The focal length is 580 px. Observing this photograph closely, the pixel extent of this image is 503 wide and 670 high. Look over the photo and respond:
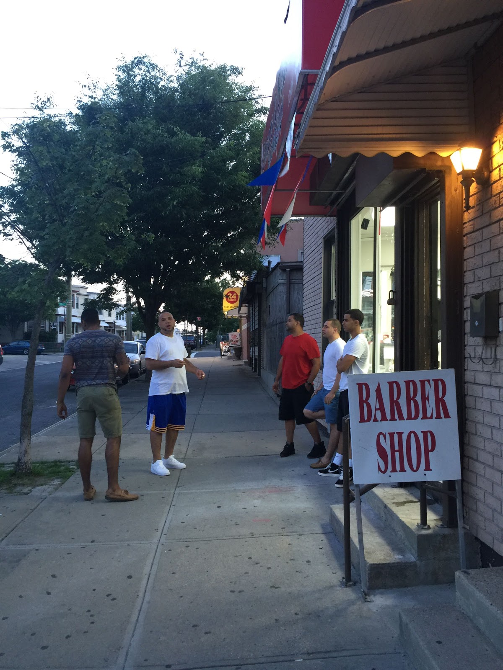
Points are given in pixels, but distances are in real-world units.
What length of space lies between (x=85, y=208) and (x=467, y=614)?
18.0 ft

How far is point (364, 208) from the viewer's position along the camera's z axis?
23.2 ft

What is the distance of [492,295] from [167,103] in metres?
15.9

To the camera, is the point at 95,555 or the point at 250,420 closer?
the point at 95,555

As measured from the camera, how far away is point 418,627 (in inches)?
112

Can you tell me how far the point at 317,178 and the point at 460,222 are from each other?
3.65 meters

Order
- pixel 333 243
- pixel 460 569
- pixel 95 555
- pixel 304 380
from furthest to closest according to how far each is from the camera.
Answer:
pixel 333 243, pixel 304 380, pixel 95 555, pixel 460 569

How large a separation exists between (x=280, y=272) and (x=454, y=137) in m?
10.8

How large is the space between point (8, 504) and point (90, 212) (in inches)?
127

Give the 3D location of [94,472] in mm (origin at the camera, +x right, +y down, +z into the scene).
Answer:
(-1840, 1624, 6871)

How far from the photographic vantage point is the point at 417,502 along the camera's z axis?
4.37 m

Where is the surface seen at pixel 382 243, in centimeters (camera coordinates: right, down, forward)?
(145, -101, 650)

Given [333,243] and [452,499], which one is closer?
[452,499]

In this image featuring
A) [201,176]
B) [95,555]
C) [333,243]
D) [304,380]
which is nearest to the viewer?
[95,555]

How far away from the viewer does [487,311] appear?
336 cm

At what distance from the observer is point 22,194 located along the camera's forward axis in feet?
23.0

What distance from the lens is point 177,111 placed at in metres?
17.4

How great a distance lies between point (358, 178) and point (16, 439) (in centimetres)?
709

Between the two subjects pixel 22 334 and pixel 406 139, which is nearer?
pixel 406 139

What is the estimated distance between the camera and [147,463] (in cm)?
726

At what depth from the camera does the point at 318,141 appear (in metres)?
4.01

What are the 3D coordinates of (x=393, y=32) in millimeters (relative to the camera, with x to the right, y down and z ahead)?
(825, -1757, 3396)

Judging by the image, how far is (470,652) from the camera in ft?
8.63
